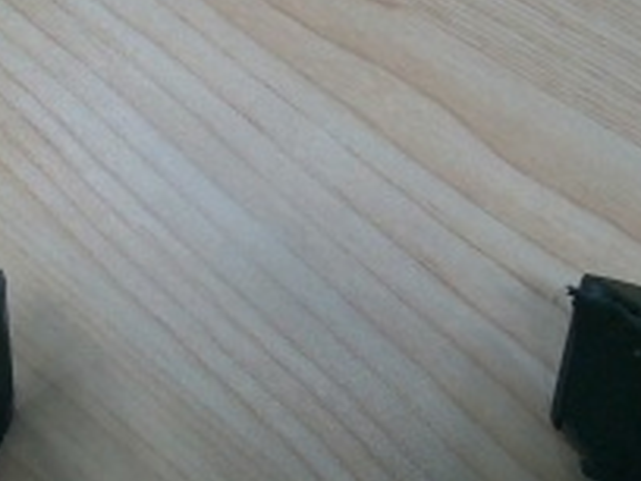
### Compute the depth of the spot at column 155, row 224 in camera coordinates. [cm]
around 11.3 cm

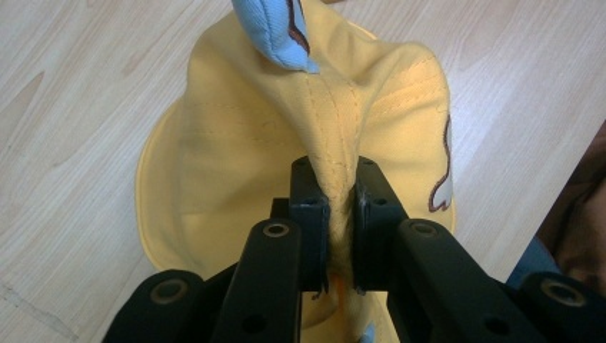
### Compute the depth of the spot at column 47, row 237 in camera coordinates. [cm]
around 23.9 cm

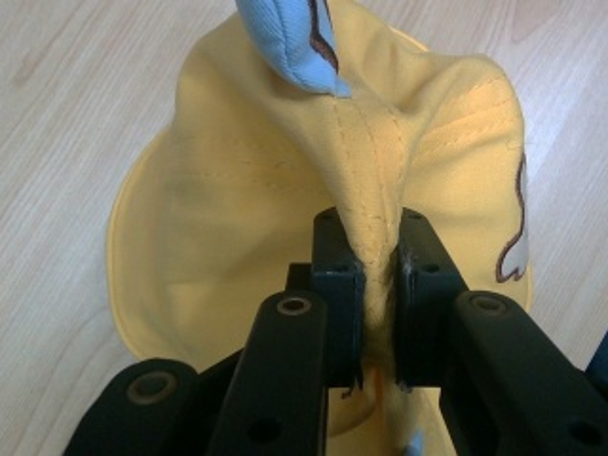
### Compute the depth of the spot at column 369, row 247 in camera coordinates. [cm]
around 8.7 cm

